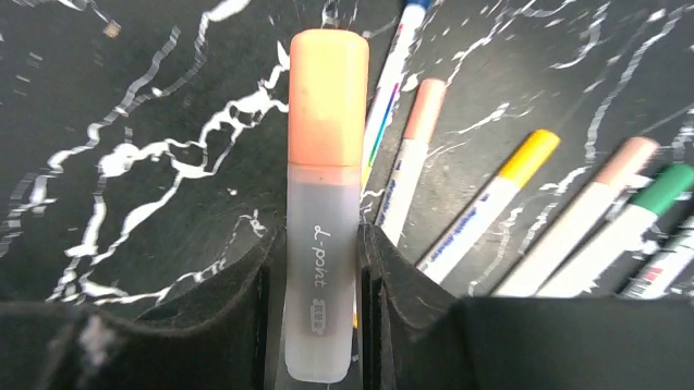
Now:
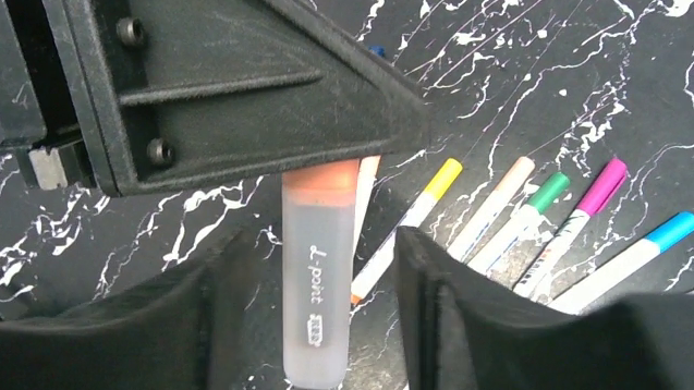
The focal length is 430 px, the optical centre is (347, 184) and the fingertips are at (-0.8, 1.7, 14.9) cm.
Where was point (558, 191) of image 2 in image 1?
[685, 187]
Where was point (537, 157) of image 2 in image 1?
[654, 137]
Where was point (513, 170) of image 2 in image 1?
[621, 153]
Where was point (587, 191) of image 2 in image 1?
out of view
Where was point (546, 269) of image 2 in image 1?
[652, 295]
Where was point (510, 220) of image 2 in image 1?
[607, 223]
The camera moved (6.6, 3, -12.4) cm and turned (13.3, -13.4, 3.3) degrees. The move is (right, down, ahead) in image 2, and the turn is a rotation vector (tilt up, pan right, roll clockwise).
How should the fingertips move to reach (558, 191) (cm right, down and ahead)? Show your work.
Match in image 1: (685, 187)
Lens distortion: small
With the camera's turn undone = (685, 187) rotated by (-13.3, 13.4, -3.3) degrees = (906, 275)
Parallax in x = 906 - 558 = 348 px
Pixels from centre = 906 - 347 = 559 px
Depth = (focal length × move right - pixels from centre × move ahead) / parallax = (430 × 6.6 - 559 × (-12.4)) / 348 = (2838 - (-6931.6)) / 348 = 9769.6 / 348 = 28.1 cm
Right of the camera = (x - centre x) × depth / focal length = (558 - 347) × 28.1 / 430 = 13.8 cm
Down from the camera = (y - centre y) × depth / focal length = (191 - 184) × 28.1 / 430 = 0.5 cm
From the fingertips = (right, down, depth) - fingertips = (13.8, 0.5, 28.1) - (-0.8, 1.7, 14.9) = (14.6, -1.2, 13.2) cm
Would closing now pinch that exact spot? no
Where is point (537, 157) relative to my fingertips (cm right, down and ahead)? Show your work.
Match in image 1: (654, 137)
Lens distortion: small
With the camera's turn undone = (654, 137) rotated by (-13.3, 13.4, -3.3) degrees = (837, 213)
Parallax in x = 837 - 537 = 300 px
Pixels from centre = 837 - 347 = 490 px
Depth = (focal length × move right - pixels from centre × move ahead) / parallax = (430 × 6.6 - 490 × (-12.4)) / 300 = (2838 - (-6076)) / 300 = 8914 / 300 = 29.7 cm
Right of the camera = (x - centre x) × depth / focal length = (537 - 347) × 29.7 / 430 = 13.1 cm
Down from the camera = (y - centre y) × depth / focal length = (157 - 184) × 29.7 / 430 = -1.9 cm
From the fingertips = (right, down, depth) - fingertips = (13.1, -1.9, 29.7) - (-0.8, 1.7, 14.9) = (13.9, -3.6, 14.8) cm
Would closing now pinch that exact spot? no
